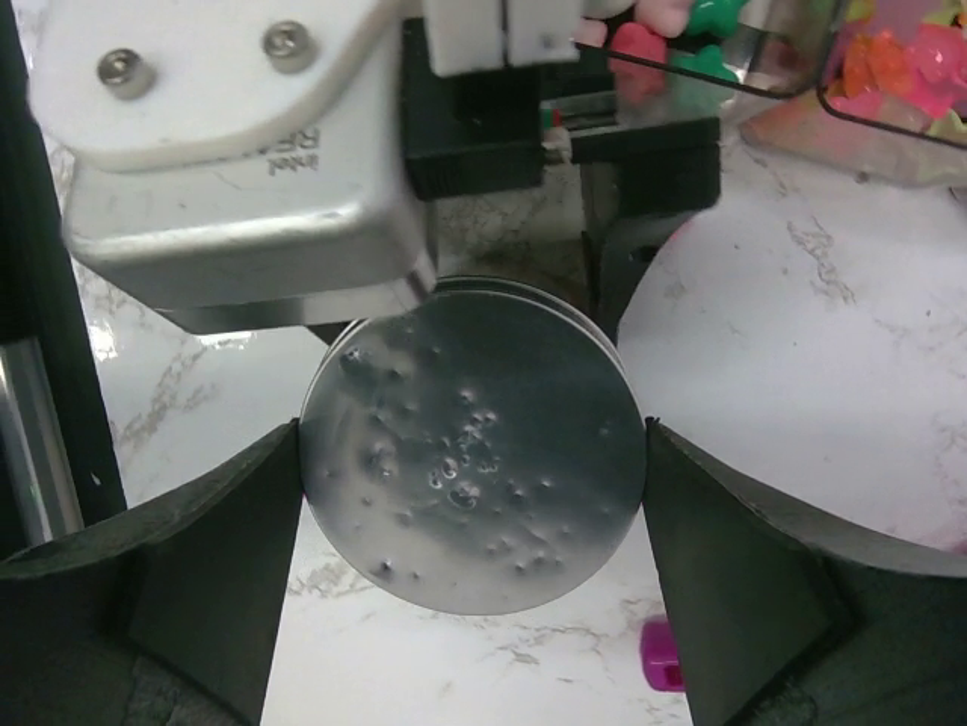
(1) how much distance between gripper fingers and the lid
[cm]
Solution: 1.0 centimetres
